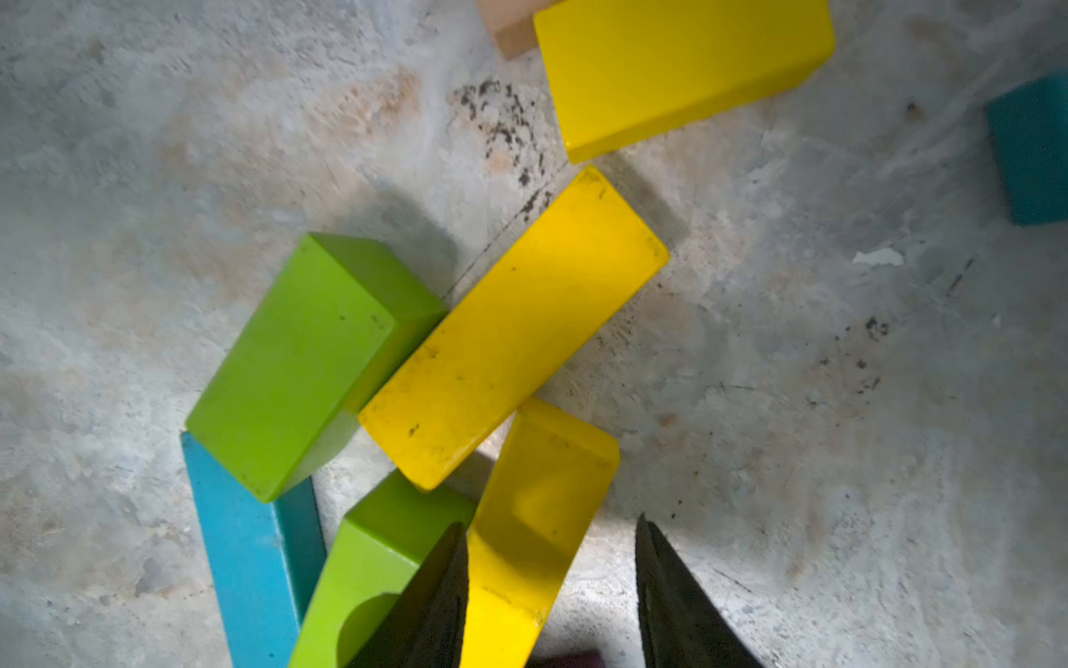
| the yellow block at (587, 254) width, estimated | 2.9 centimetres |
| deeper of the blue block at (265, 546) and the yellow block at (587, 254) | the blue block |
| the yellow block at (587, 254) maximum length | 8.8 centimetres |
